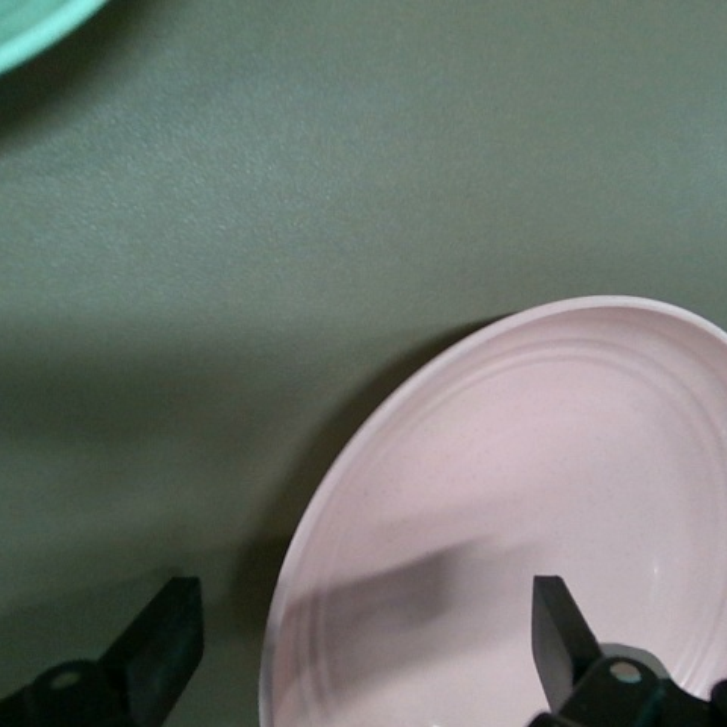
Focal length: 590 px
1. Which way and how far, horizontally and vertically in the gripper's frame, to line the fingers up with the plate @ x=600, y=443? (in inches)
It's 3.0 inches right and 1.3 inches up in the gripper's frame.
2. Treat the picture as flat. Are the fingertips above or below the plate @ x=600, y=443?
The fingertips appear below the plate @ x=600, y=443 in the picture.
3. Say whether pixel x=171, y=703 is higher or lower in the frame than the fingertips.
Pixel x=171, y=703 is lower in the frame.
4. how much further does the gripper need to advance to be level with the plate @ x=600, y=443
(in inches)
Estimated 1.5 inches.
